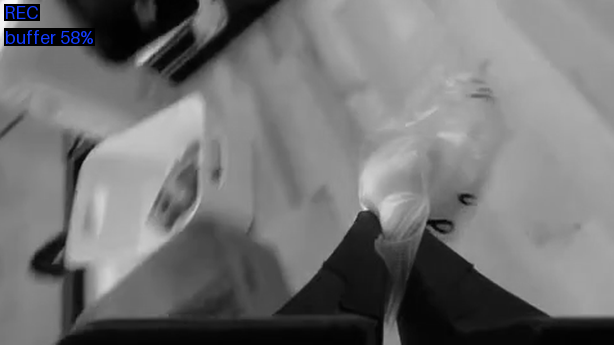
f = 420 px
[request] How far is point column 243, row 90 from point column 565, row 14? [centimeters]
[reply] About 35.5 cm, straight-line.
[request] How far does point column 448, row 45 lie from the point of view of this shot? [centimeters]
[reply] Point column 448, row 45 sits about 37.6 cm away.
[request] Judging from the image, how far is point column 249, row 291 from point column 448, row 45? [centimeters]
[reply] The distance is about 27.8 cm.
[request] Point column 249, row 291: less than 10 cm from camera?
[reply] no
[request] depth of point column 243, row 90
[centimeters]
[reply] Its depth is about 52.2 cm.
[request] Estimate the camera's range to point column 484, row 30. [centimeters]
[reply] Its depth is about 35.8 cm.
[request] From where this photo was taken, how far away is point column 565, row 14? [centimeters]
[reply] It's 32.0 cm away.
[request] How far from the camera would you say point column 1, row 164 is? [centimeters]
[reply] That's 308.6 cm.
